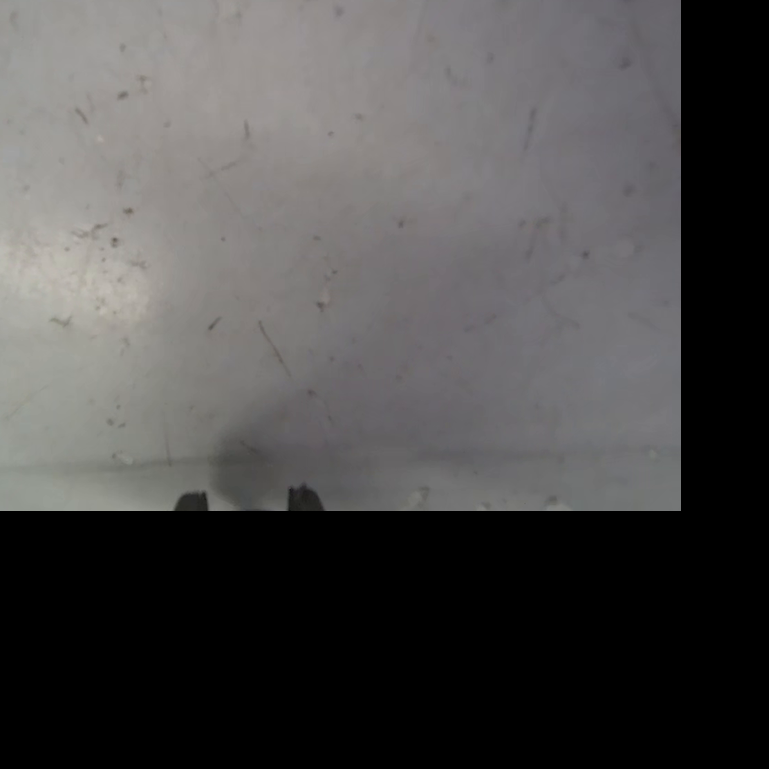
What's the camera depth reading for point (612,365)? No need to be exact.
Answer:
Roughly 11 cm
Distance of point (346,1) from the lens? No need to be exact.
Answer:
Roughly 8 cm
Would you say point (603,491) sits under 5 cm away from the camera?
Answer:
Nope
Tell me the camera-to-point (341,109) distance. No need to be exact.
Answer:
Roughly 8 cm
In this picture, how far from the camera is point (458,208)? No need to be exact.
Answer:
Roughly 9 cm
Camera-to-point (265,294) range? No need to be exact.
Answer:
Roughly 9 cm
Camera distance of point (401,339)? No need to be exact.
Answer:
Roughly 10 cm
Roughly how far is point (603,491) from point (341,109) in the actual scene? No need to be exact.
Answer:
Roughly 10 cm
